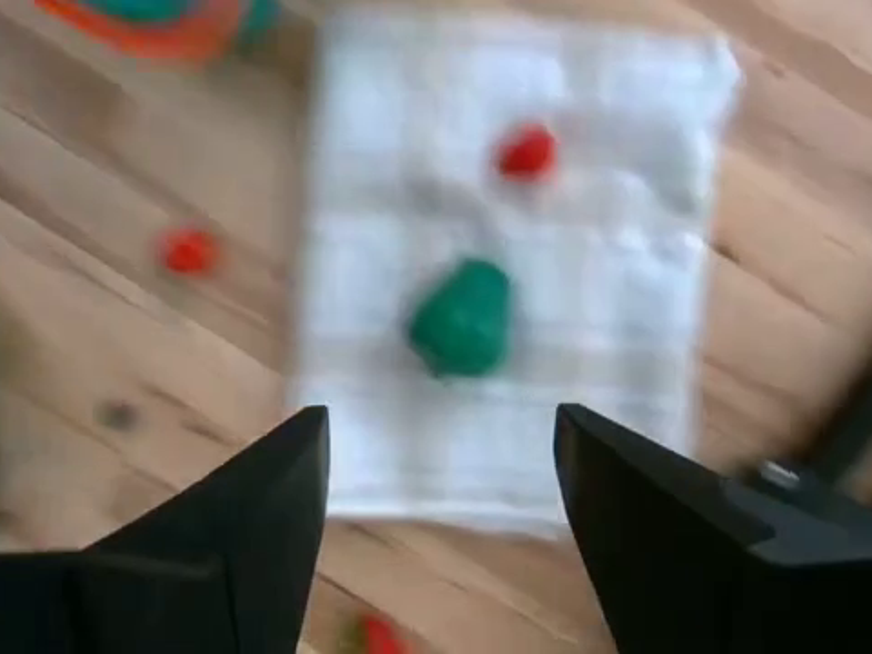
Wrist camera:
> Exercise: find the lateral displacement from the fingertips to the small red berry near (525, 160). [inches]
Should be 2.0 in to the right.
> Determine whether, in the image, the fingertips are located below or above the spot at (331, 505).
The fingertips appear above the spot at (331, 505) in the image.
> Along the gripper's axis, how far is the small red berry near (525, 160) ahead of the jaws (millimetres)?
I'd say 186 mm.
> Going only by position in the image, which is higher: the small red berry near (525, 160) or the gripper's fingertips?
In the image, the small red berry near (525, 160) appears higher than the gripper's fingertips.
